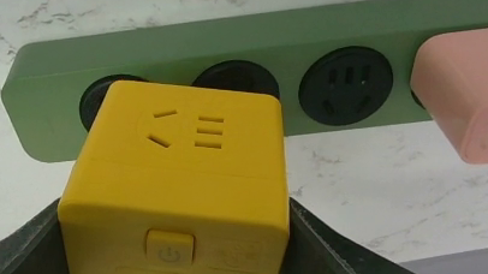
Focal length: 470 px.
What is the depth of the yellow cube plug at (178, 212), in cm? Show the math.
Real size ≈ 5.7 cm
Endpoints: (62, 200), (288, 224)
Size in the image = √((288 − 62)² + (224 − 200)²) = 227 px
Depth = focal length × real size / size in the image = 470 × 5.7 / 227 = 11.8 cm
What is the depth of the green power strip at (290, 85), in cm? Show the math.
Real size ≈ 5.1 cm
Endpoints: (281, 12), (296, 134)
Size in the image = √((296 − 281)² + (134 − 12)²) = 123 px
Depth = focal length × real size / size in the image = 470 × 5.1 / 123 = 19.5 cm
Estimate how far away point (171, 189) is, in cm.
12.2
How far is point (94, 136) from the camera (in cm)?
13.8
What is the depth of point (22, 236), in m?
0.114
